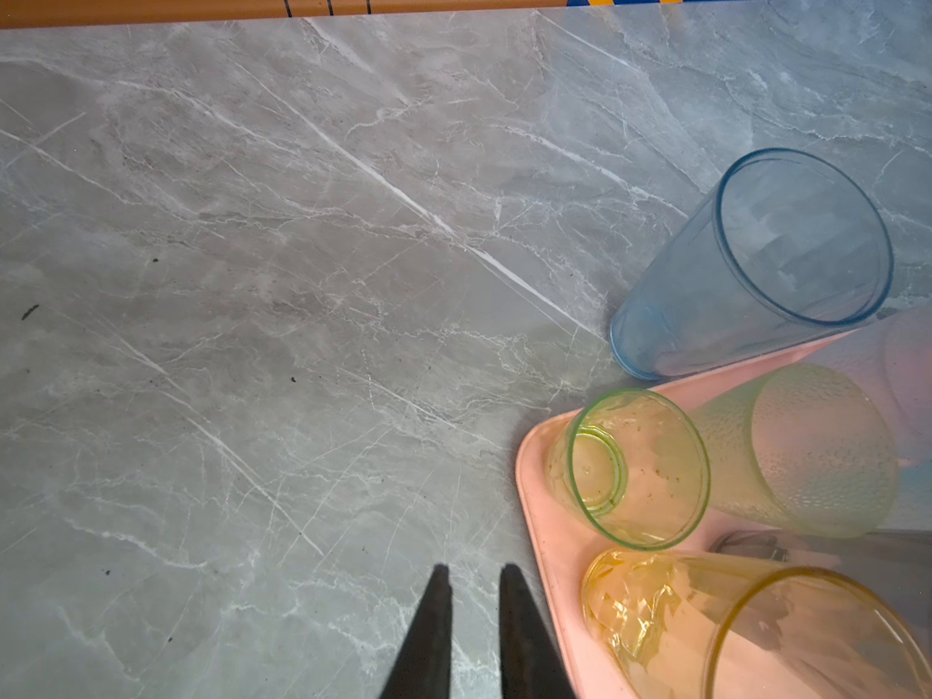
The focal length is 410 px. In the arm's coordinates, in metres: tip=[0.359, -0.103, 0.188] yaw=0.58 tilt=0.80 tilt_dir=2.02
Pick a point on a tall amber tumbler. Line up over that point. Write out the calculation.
Tall amber tumbler: at (707, 625)
Going straight down, the gripper lands at: (445, 533)
Gap right in the image ≈ 0.081 m
Gap up in the image ≈ -0.018 m
Image right, in the arm's axes = (cos(yaw), sin(yaw)) = (cos(0.58), sin(0.58)) = (0.836, 0.548)
Image up, in the arm's axes = (-sin(yaw), cos(yaw)) = (-0.548, 0.836)
Move = gap right · image right + gap up · image up = 0.081 · (0.836, 0.548) + (-0.018) · (-0.548, 0.836) = (0.078, 0.029) m
Target = tip + move = (0.359, -0.103) + (0.078, 0.029) = (0.437, -0.074) m
Distance to move = √(0.078² + 0.029²) = 0.083 m
Lined up before moving (within 0.02 m)? 0.083 ≥ 0.02, so no
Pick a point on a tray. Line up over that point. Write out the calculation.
Tray: at (566, 541)
Going straight down, the gripper lands at: (445, 533)
Gap right in the image ≈ 0.077 m
Gap up in the image ≈ -0.005 m
Image right, in the arm's axes = (cos(yaw), sin(yaw)) = (cos(0.58), sin(0.58)) = (0.836, 0.548)
Image up, in the arm's axes = (-sin(yaw), cos(yaw)) = (-0.548, 0.836)
Move = gap right · image right + gap up · image up = 0.077 · (0.836, 0.548) + (-0.005) · (-0.548, 0.836) = (0.067, 0.038) m
Target = tip + move = (0.359, -0.103) + (0.067, 0.038) = (0.426, -0.065) m
Distance to move = √(0.067² + 0.038²) = 0.077 m
Lined up before moving (within 0.02 m)? 0.077 ≥ 0.02, so no
